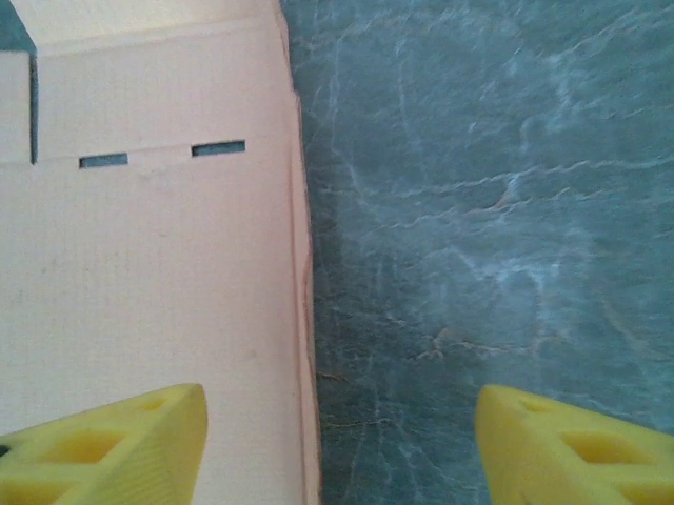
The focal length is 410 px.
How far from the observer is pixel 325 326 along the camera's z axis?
5.54 inches

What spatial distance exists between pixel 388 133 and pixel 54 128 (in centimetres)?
12.7

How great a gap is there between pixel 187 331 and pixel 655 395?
0.155m

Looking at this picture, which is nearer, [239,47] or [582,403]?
[582,403]

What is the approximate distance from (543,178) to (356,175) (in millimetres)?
63

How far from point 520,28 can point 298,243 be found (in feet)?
0.355

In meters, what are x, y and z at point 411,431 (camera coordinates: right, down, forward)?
(0.023, 0.060, 0.135)

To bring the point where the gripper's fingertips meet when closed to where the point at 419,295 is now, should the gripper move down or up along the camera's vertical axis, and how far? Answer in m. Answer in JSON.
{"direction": "up", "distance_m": 0.020}

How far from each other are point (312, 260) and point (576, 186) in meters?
0.092

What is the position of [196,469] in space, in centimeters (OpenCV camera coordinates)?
(-3.2, 4.9, 9.0)

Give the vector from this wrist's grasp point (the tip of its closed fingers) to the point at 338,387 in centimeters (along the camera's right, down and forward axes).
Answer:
(-0.1, 1.2, 4.5)

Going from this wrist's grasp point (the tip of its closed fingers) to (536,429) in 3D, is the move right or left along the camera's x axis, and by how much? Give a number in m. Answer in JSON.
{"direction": "right", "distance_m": 0.033}

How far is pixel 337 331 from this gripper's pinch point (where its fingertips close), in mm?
47

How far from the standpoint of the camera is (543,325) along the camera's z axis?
134mm

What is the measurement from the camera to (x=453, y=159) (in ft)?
0.463

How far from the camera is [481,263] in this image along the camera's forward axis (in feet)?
0.451

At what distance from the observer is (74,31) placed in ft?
0.522

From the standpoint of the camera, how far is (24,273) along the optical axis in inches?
6.01

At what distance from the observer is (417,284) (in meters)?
0.139

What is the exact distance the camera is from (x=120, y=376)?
14.6 cm

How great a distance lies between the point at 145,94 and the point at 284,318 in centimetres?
9.9

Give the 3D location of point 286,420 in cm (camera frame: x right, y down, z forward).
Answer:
(-1.8, 5.8, 13.9)

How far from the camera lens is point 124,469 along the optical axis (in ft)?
0.201
